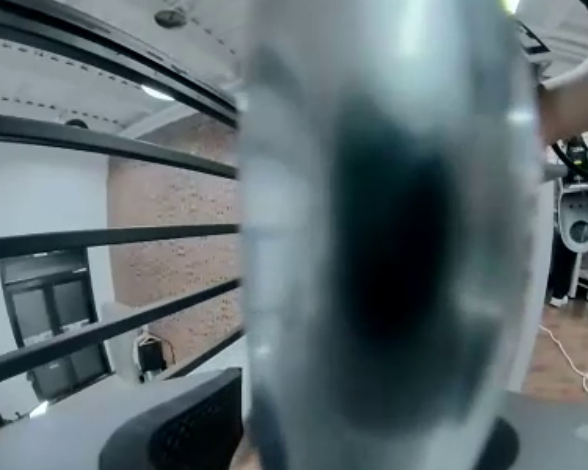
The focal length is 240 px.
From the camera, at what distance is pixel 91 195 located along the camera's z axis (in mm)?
4540

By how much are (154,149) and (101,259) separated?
6103 millimetres

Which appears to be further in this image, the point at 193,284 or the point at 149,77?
the point at 193,284

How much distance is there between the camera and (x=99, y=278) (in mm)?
4757

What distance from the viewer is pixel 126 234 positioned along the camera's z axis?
0.444 m

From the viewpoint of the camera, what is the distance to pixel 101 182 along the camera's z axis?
4729mm

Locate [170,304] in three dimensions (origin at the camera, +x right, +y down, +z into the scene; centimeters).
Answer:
(-31.6, 17.1, 54.7)

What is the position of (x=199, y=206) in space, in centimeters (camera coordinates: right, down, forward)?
(-148.8, -47.6, 365.4)

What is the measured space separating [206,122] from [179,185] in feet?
3.660

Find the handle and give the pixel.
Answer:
[378, 179]

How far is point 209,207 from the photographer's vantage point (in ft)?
11.734

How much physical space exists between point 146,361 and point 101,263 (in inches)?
101.56

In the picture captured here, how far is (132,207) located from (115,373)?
13.886ft

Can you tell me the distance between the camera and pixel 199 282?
3732mm

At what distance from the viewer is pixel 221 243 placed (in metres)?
3.507

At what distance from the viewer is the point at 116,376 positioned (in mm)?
4493
